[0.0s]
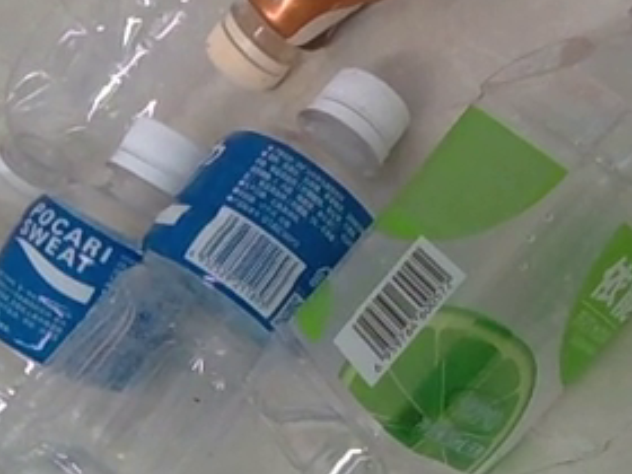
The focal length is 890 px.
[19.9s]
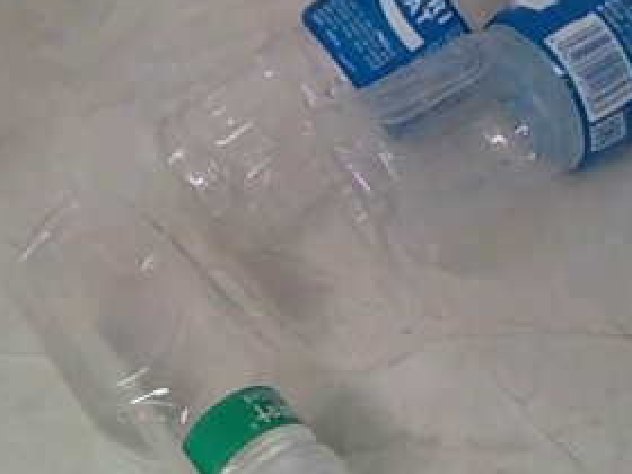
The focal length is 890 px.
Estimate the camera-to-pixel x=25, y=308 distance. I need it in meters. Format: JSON {"value_m": 0.402}
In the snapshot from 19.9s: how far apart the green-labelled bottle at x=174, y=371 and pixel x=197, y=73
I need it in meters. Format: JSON {"value_m": 0.164}
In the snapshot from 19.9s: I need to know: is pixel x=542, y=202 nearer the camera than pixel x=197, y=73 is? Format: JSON {"value": true}
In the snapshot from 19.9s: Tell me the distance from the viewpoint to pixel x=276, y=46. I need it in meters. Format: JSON {"value_m": 0.326}
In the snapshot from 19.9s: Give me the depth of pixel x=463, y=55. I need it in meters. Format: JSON {"value_m": 0.276}
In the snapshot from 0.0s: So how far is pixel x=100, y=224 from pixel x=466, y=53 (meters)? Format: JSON {"value_m": 0.136}
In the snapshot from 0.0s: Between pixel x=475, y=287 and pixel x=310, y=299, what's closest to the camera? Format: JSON {"value": "pixel x=475, y=287"}
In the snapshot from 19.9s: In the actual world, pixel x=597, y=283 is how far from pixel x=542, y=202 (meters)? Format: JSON {"value_m": 0.038}
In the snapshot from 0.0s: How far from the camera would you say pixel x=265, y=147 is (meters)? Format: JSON {"value_m": 0.261}
